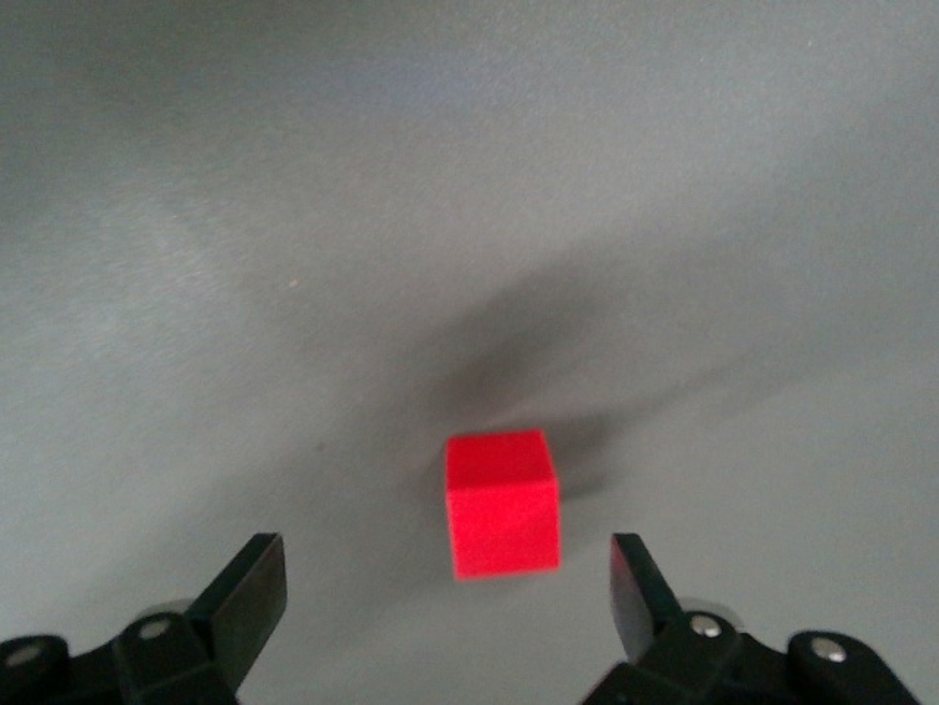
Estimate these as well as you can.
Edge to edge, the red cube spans 33 millimetres.
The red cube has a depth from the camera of 170 millimetres.
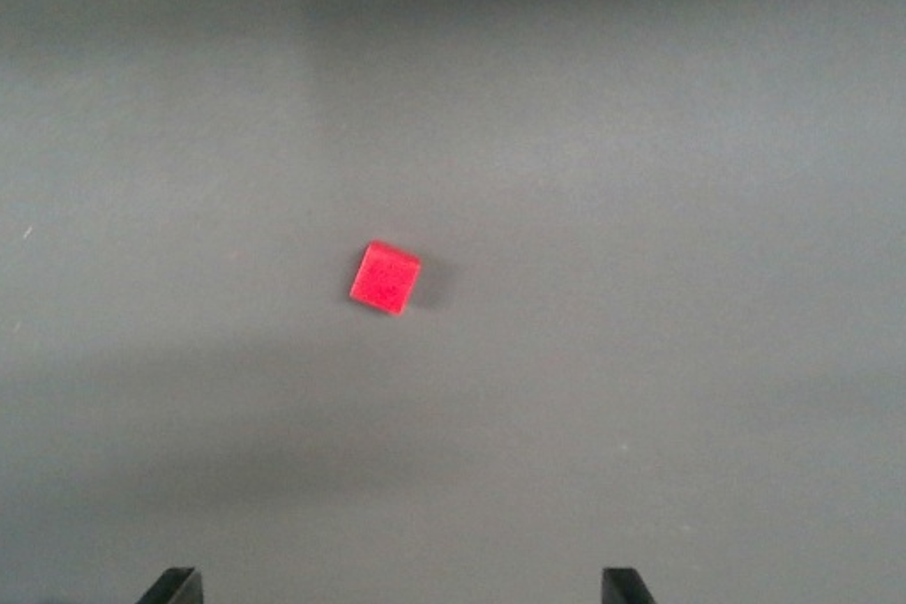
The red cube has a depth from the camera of 451 millimetres.
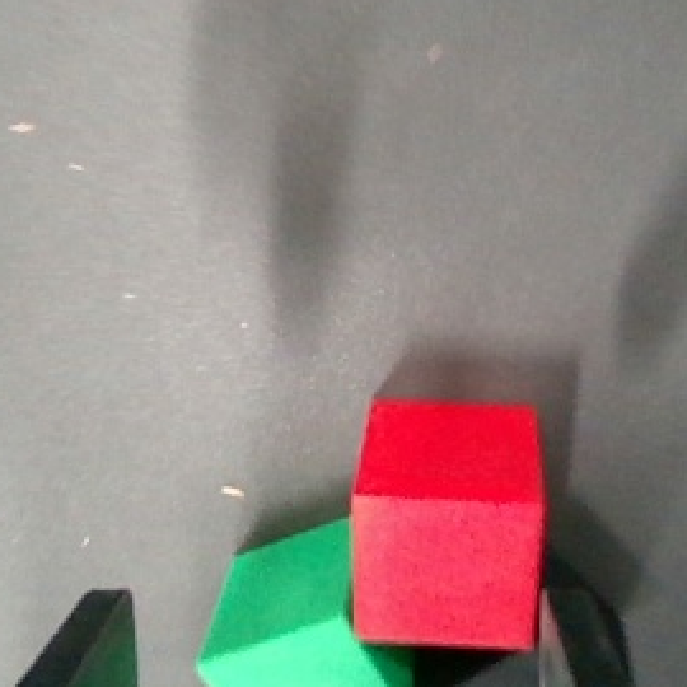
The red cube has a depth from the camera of 173 millimetres.
